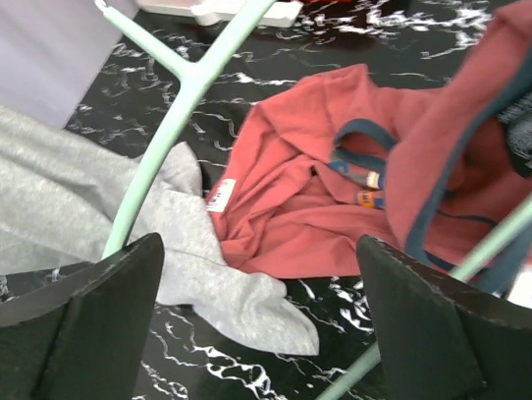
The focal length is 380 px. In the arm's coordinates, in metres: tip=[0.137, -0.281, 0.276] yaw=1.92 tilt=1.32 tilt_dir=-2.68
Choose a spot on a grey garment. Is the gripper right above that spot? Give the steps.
Grey garment: pixel (38, 191)
Going straight down, the gripper lands at: (375, 320)
Offset right in the picture ≈ -0.306 m
Offset up in the picture ≈ 0.122 m
Picture right, in the arm's axes = (cos(yaw), sin(yaw)) = (cos(1.92), sin(1.92)) = (-0.342, 0.940)
Picture up, in the arm's axes = (-sin(yaw), cos(yaw)) = (-0.940, -0.342)
Move = offset right × picture right + offset up × picture up = -0.306 × (-0.342, 0.940) + 0.122 × (-0.940, -0.342) = (-0.010, -0.329) m
Target = tip + move = (0.137, -0.281) + (-0.010, -0.329) = (0.127, -0.610) m
Length of the move = √((-0.010)² + (-0.329)²) = 0.329 m
Lined up (within 0.02 m)? 0.329 ≥ 0.02, so no
